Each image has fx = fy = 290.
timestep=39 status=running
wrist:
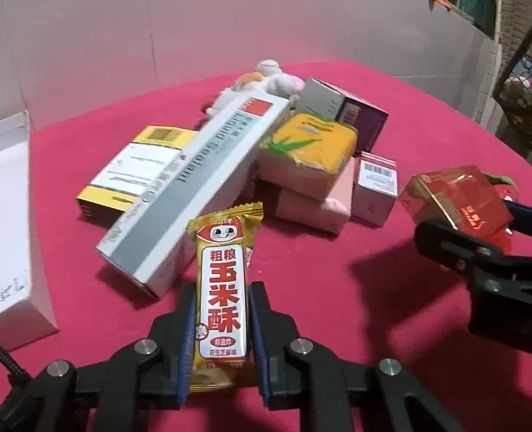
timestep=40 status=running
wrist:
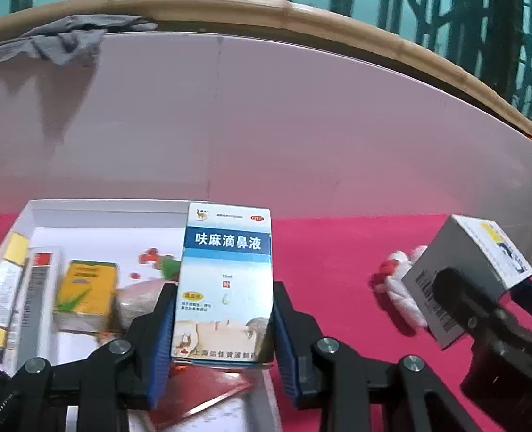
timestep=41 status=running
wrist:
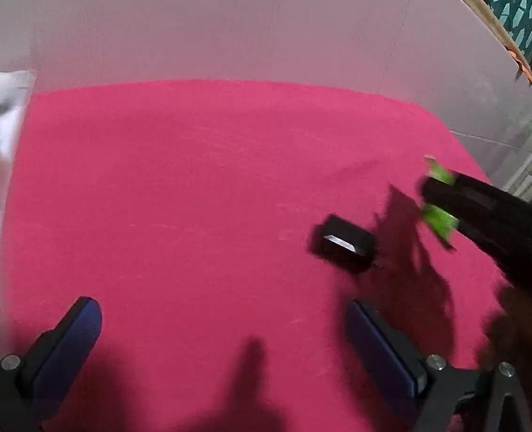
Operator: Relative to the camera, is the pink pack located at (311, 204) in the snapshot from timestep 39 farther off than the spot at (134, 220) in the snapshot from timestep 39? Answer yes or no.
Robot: Yes
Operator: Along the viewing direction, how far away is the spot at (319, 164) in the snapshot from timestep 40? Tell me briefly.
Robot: Close to 41.4 centimeters.
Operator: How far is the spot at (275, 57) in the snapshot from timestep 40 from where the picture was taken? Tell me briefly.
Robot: 31.5 centimeters.
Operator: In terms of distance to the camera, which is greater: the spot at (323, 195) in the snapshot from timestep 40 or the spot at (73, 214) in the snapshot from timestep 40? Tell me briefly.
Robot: The spot at (323, 195) in the snapshot from timestep 40 lies farther out.
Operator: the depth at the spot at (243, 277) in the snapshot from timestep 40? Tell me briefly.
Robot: Roughly 10.9 centimeters from the viewpoint.
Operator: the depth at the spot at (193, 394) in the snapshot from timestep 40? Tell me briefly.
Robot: About 17.7 centimeters from the camera.
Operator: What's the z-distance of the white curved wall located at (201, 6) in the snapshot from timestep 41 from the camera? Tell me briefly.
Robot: About 23.7 centimeters from the camera.
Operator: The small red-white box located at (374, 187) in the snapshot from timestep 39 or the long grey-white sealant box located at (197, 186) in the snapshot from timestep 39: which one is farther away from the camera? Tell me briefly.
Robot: The small red-white box is the more distant one.
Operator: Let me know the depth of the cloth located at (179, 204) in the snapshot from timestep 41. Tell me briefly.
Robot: Its depth is about 20.1 centimeters.
